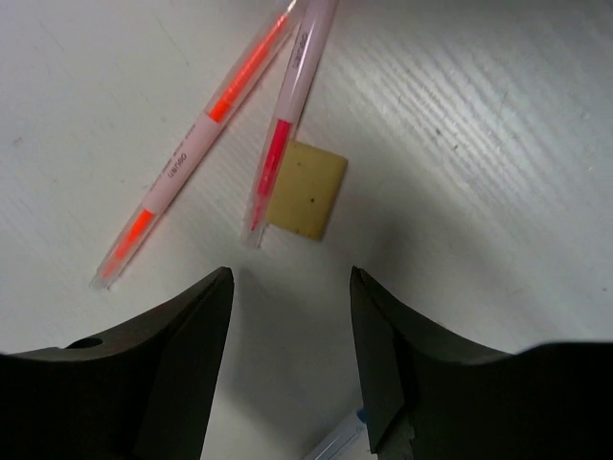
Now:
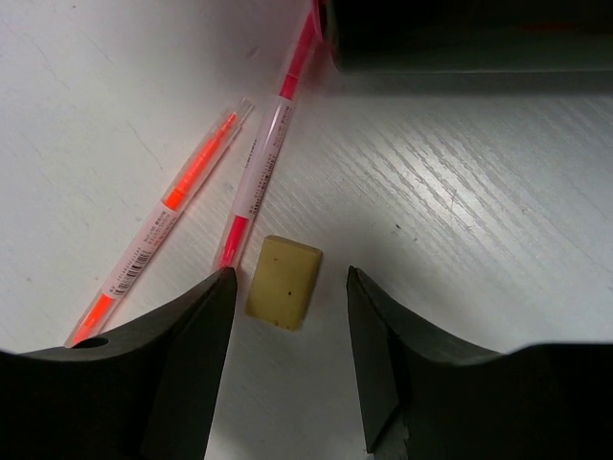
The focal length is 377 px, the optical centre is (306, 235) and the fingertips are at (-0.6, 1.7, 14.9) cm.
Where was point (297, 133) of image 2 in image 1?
[340, 28]
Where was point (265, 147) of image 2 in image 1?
[307, 49]
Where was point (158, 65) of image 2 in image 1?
out of view
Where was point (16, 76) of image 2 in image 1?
out of view
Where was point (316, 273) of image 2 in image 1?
[341, 180]
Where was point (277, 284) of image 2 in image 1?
[300, 189]
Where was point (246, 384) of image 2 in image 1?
[268, 292]
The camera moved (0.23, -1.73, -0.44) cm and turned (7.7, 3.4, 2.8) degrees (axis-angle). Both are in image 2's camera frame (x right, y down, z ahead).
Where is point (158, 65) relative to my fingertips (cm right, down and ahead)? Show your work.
Same point in image 1: out of view, so can't triangulate
Estimated depth ≈ 15.5 cm
Right of the camera ≈ -6.2 cm
Down from the camera ≈ -7.1 cm
From the fingertips = (right, down, depth) − fingertips = (-6.2, -7.1, 15.5) − (-0.6, 1.7, 14.9) = (-5.6, -8.8, 0.6) cm
Would the fingertips close on that exact spot? no
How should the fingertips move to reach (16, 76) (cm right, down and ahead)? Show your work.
Same point in image 1: out of view, so can't triangulate
Estimated depth ≈ 16.6 cm
Right of the camera ≈ -13.0 cm
Down from the camera ≈ -7.1 cm
From the fingertips = (right, down, depth) − fingertips = (-13.0, -7.1, 16.6) − (-0.6, 1.7, 14.9) = (-12.4, -8.8, 1.7) cm
Would the fingertips close on that exact spot? no
